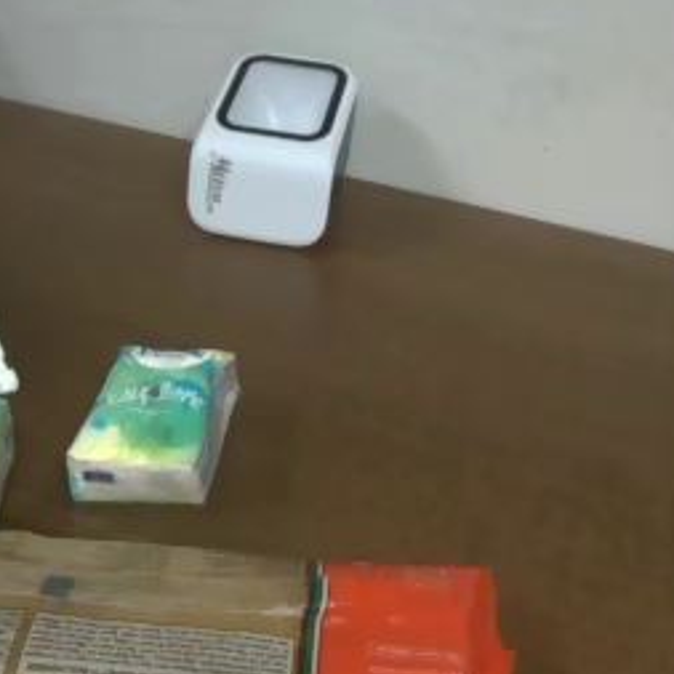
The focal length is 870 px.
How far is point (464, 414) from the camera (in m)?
0.419
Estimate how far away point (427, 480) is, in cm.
37.5
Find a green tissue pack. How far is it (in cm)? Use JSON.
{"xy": [150, 438], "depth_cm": 33.3}
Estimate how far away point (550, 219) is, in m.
0.636
